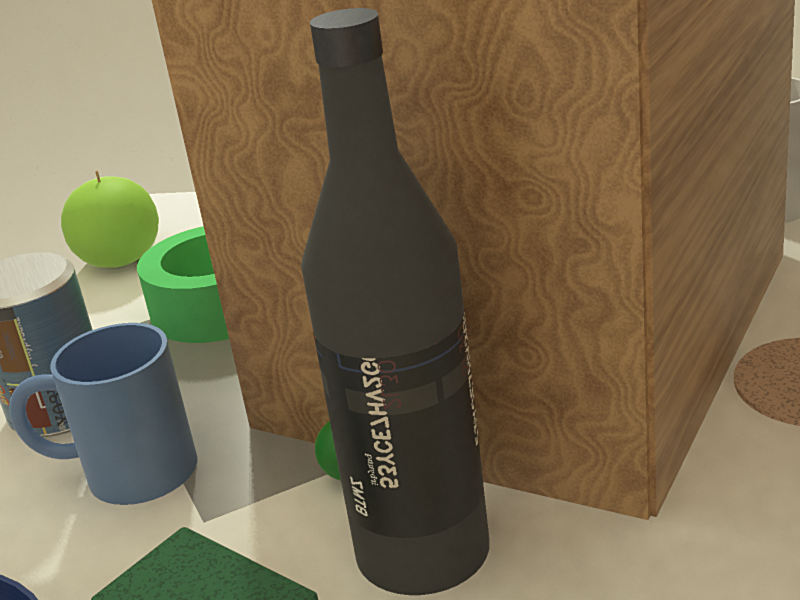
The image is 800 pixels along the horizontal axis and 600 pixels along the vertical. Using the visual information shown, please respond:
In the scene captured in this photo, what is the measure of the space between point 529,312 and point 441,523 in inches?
4.72

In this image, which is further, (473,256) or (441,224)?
(473,256)

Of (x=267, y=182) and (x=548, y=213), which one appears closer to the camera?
(x=548, y=213)

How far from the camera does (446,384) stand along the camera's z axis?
0.547 m

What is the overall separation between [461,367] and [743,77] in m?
0.268

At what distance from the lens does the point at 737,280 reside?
0.735m

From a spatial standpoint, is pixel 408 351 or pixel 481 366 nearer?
pixel 408 351

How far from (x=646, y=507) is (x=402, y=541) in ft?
0.467

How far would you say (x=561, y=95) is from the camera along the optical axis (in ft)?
1.732

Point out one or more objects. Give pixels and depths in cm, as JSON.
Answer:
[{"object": "mug", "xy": [116, 414], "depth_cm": 66.7}]

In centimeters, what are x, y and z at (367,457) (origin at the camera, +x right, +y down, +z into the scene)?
(-1.6, 7.9, 56.1)

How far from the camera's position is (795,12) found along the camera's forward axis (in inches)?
137.14

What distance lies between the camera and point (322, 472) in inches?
27.72

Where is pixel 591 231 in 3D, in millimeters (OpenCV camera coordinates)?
(95, -34, 556)

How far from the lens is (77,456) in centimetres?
71.8

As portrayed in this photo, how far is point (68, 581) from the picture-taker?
64.4 centimetres

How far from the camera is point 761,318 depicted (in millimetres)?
798

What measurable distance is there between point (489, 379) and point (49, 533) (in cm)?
28.6
